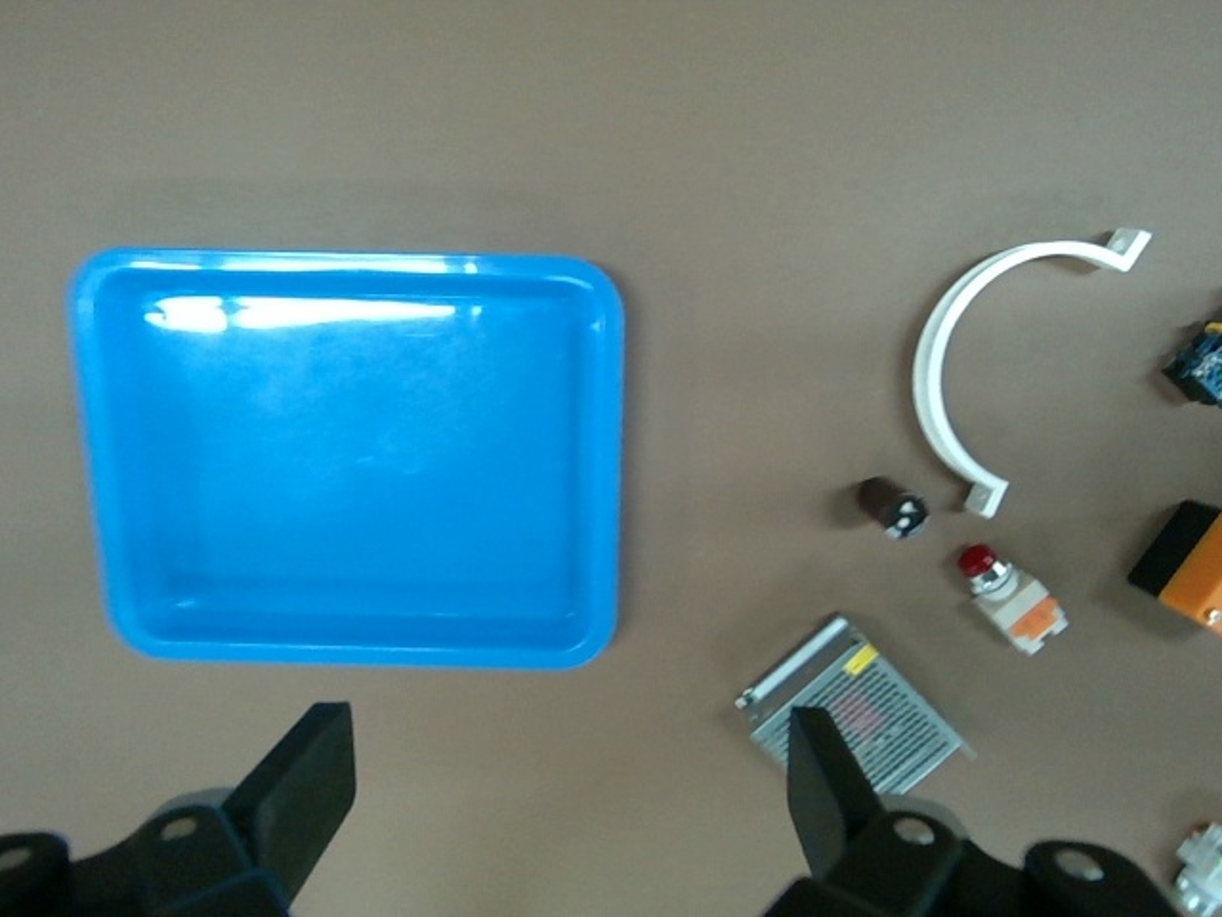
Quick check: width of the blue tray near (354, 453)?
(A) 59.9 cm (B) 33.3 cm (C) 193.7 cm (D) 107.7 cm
B
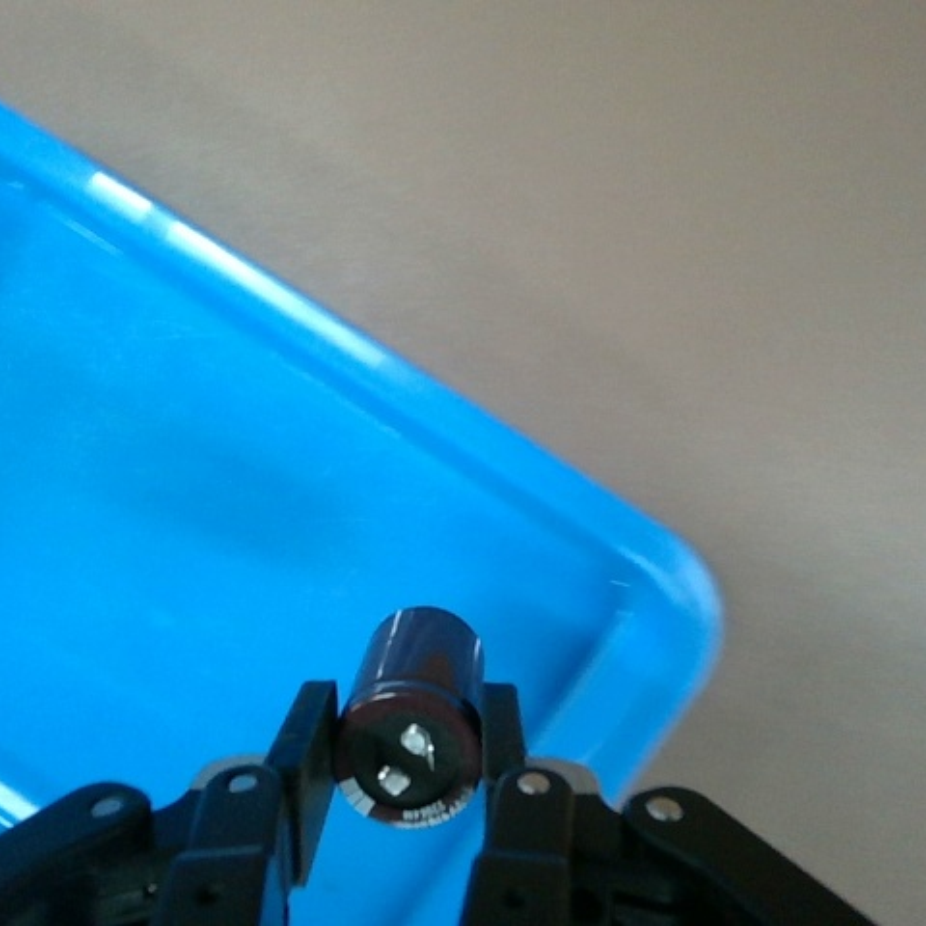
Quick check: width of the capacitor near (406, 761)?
2.7 cm
